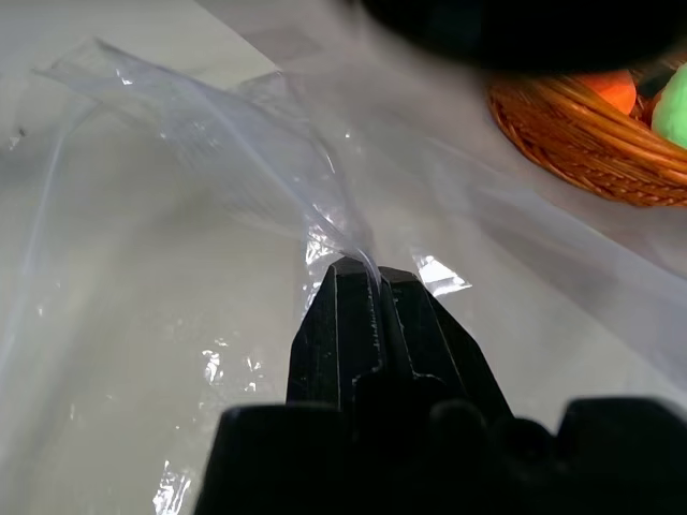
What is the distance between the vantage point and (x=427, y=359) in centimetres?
6.6

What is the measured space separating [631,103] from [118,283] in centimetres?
33.7

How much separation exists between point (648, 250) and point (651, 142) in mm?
76

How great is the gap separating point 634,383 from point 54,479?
251mm

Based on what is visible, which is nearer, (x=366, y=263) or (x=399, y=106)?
(x=366, y=263)

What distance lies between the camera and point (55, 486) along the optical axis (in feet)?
0.443

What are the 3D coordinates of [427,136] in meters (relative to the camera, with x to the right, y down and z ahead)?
(0.062, -0.085, 0.297)

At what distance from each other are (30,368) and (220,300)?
73mm

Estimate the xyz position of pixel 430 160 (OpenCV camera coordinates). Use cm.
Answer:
(6.2, -6.5, 28.6)

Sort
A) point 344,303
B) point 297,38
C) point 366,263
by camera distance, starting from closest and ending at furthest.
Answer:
point 344,303 < point 366,263 < point 297,38

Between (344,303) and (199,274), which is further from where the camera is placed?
(199,274)

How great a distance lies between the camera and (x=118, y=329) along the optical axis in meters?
0.170

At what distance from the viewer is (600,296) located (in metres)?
0.239

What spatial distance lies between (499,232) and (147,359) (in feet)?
0.665

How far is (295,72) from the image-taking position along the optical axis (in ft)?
1.008

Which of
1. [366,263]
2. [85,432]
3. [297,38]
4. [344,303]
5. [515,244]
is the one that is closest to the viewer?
[344,303]

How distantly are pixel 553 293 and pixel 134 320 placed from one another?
0.211 metres

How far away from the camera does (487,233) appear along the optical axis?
0.254m

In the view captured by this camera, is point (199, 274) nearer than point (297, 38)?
Yes

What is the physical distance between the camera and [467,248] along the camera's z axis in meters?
0.244

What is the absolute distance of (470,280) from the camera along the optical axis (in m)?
0.231

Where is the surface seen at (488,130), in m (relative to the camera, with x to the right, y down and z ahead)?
(0.115, -0.097, 0.323)

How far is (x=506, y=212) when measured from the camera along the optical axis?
27.0 cm
